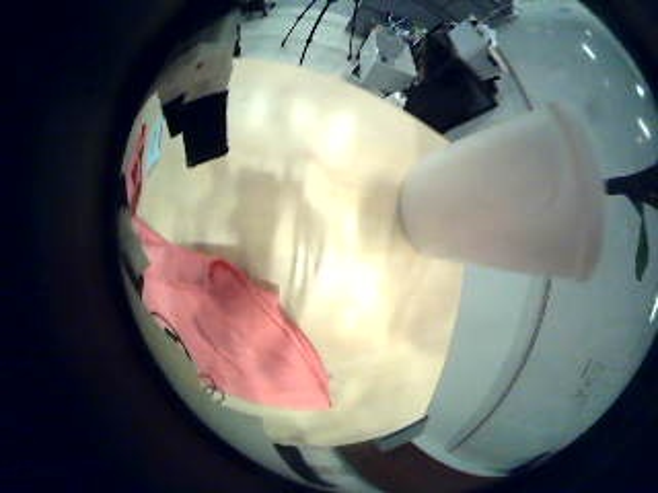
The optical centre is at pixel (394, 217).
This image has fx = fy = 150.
Point column 330, row 83 sits 16.1 centimetres from the camera.
Point column 290, row 309 is at a depth of 13.0 centimetres.
In this image, the depth of point column 319, row 136 is roughly 15.7 centimetres.
As far as I can tell, point column 424, row 339 is 23.1 centimetres from the camera.
Of point column 441, row 214 and point column 414, row 132, the camera is farther from point column 414, row 132.
The range from the camera to point column 305, row 222 is 14.8 centimetres.
